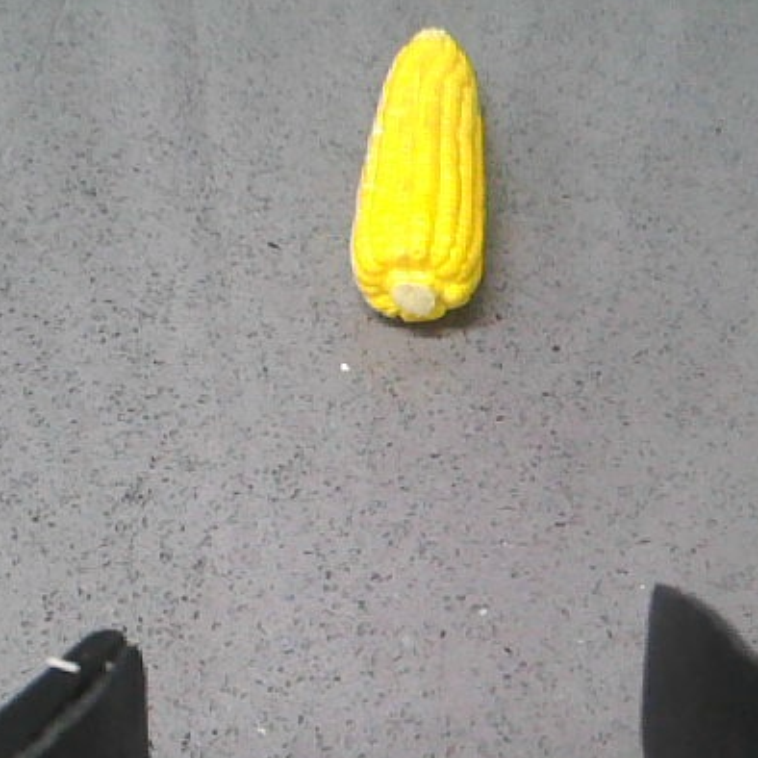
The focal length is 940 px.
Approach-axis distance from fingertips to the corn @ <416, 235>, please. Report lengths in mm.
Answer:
250 mm.
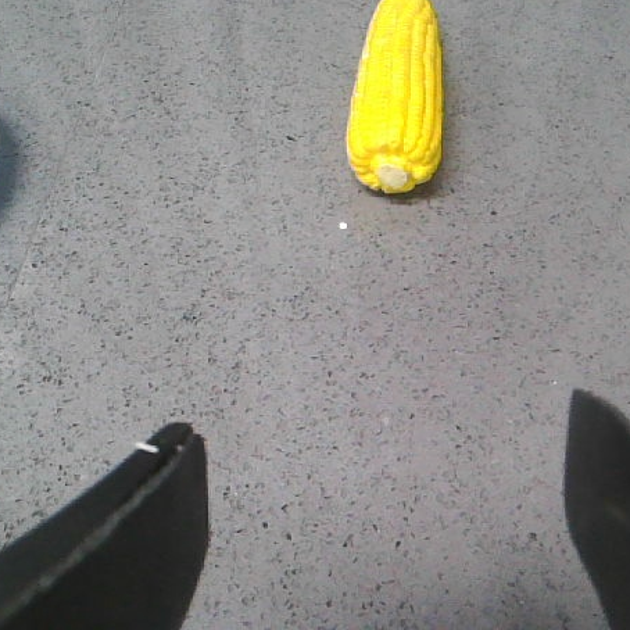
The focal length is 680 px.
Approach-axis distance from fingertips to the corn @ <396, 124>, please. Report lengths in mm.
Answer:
256 mm.
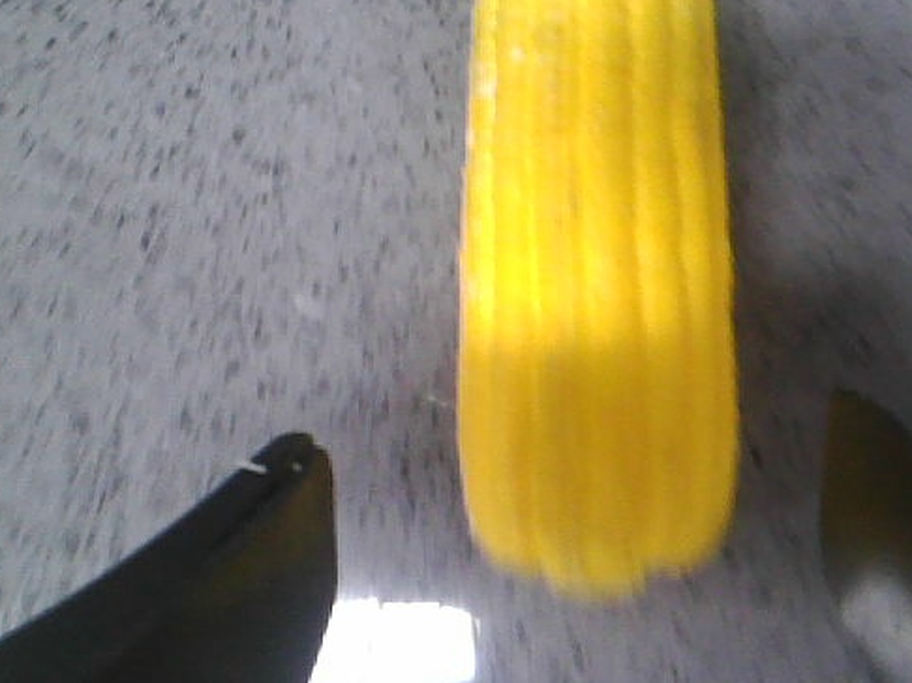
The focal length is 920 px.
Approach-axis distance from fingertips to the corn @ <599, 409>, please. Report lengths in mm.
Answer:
39 mm.
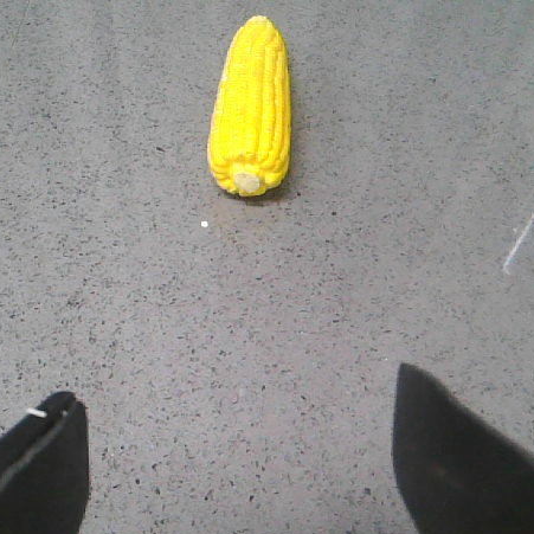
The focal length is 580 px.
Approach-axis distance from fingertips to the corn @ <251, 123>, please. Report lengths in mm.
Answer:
264 mm.
